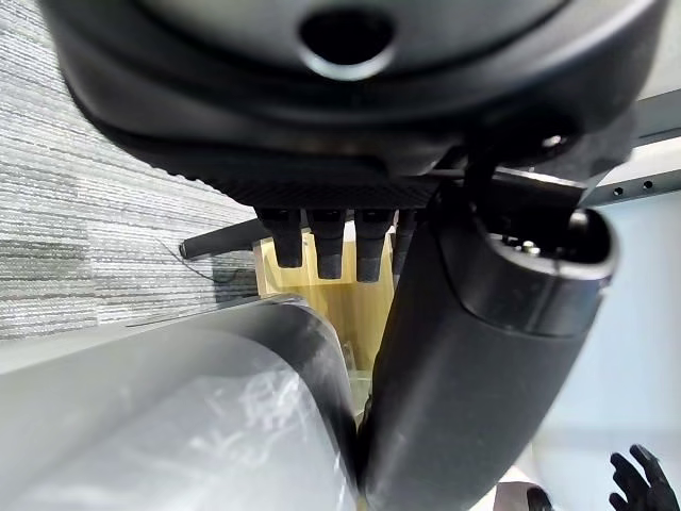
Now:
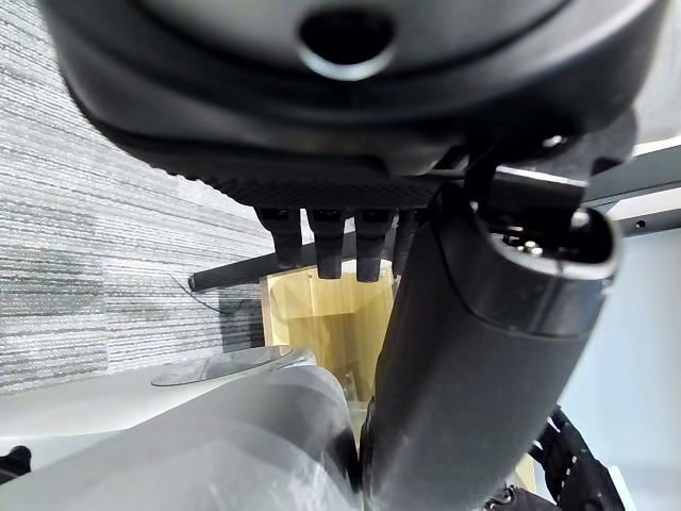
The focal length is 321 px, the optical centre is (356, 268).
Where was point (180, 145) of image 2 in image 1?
on the gripper
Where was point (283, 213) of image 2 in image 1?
on the gripper
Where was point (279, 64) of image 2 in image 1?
on the gripper
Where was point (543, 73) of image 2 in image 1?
on the gripper
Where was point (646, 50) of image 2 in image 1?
on the gripper
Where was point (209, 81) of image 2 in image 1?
on the gripper
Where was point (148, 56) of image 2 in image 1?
on the gripper
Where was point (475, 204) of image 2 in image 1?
on the gripper
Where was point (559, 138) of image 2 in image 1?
on the gripper
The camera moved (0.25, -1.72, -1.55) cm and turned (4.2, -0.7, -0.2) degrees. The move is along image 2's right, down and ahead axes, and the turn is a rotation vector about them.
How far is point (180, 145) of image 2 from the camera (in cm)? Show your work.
In image 1: it moves with the camera, so can't triangulate
Depth by eye ~ 5.2 cm
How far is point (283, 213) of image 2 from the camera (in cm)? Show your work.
In image 1: it moves with the camera, so can't triangulate
Depth by eye ~ 14.2 cm
